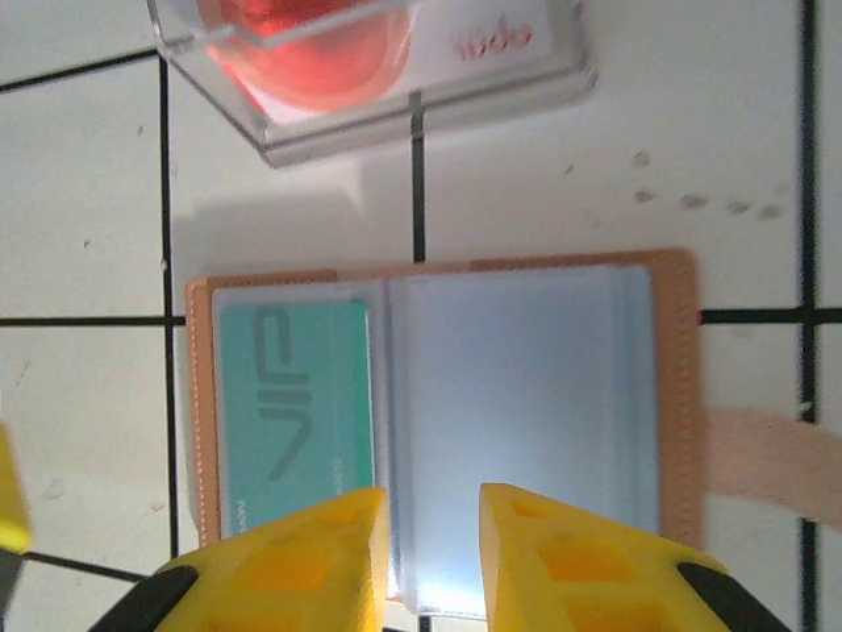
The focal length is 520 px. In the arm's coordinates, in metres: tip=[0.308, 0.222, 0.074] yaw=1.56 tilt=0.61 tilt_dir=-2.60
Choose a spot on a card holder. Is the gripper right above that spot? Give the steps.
Card holder: at (445, 321)
Where the gripper would land: (498, 452)
Gap right in the picture: about -0.013 m
Gap up in the picture: about 0.036 m
Picture right, in the arm's axes = (cos(yaw), sin(yaw)) = (cos(1.56), sin(1.56)) = (0.011, 1.000)
Picture up, in the arm's axes = (-sin(yaw), cos(yaw)) = (-1.000, 0.011)
Move = gap right * picture right + gap up * picture up = -0.013 * (0.011, 1.000) + 0.036 * (-1.000, 0.011) = (-0.036, -0.013) m
Goal = tip + move = (0.308, 0.222) + (-0.036, -0.013) = (0.272, 0.209) m
Length of the move = sqrt((-0.036)^2 + (-0.013)^2) = 0.038 m
Lined up (within 0.02 m)? 0.038 >= 0.02, so no
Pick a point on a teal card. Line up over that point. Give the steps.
Teal card: at (294, 381)
Where the gripper would land: (498, 452)
Gap right in the picture: about -0.064 m
Gap up in the picture: about 0.019 m
Picture right, in the arm's axes = (cos(yaw), sin(yaw)) = (cos(1.56), sin(1.56)) = (0.011, 1.000)
Picture up, in the arm's axes = (-sin(yaw), cos(yaw)) = (-1.000, 0.011)
Move = gap right * picture right + gap up * picture up = -0.064 * (0.011, 1.000) + 0.019 * (-1.000, 0.011) = (-0.020, -0.064) m
Goal = tip + move = (0.308, 0.222) + (-0.020, -0.064) = (0.288, 0.158) m
Length of the move = sqrt((-0.020)^2 + (-0.064)^2) = 0.067 m
Lined up to begin with (within 0.02 m)? 0.067 >= 0.02, so no
